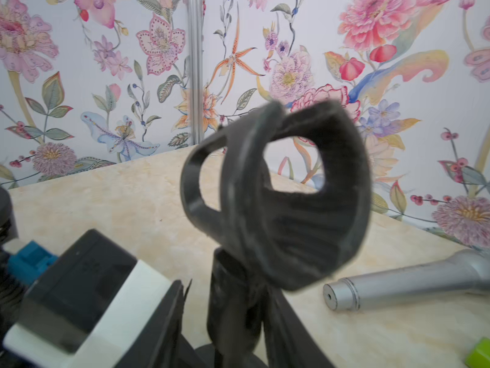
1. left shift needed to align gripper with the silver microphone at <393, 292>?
no
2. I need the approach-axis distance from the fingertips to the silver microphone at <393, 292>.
9.4 cm or so.
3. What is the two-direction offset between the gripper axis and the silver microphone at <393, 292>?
It's 19.3 cm to the right and 12.6 cm down.
